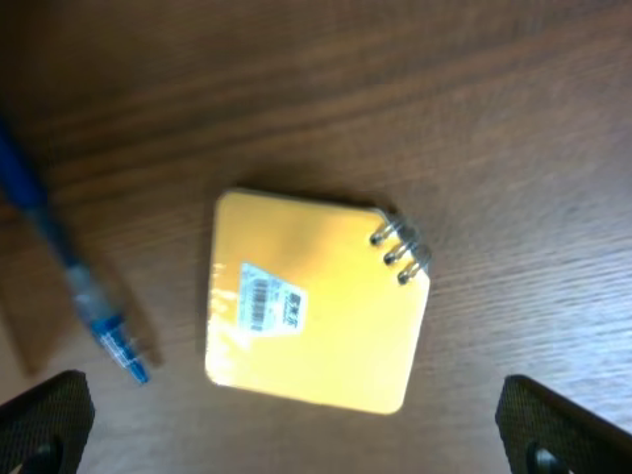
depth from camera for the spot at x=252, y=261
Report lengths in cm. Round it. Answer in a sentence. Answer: The camera is separated from the spot at x=252, y=261 by 16 cm.
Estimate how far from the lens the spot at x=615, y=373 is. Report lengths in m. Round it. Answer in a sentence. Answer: The spot at x=615, y=373 appears at a camera distance of 0.17 m.
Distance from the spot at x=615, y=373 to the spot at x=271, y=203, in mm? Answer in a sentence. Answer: The actual distance between the spot at x=271, y=203 and the spot at x=615, y=373 is close to 150 mm.
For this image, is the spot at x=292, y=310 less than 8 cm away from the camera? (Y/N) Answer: N
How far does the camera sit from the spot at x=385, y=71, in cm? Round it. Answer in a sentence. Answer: The camera sees the spot at x=385, y=71 at a depth of 15 cm.
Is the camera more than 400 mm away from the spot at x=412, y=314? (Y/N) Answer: N
